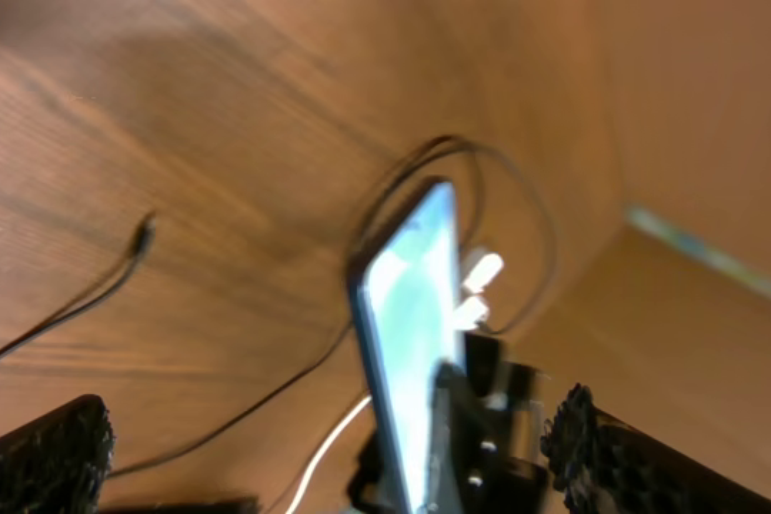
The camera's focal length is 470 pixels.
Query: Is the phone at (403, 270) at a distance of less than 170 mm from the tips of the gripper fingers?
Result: Yes
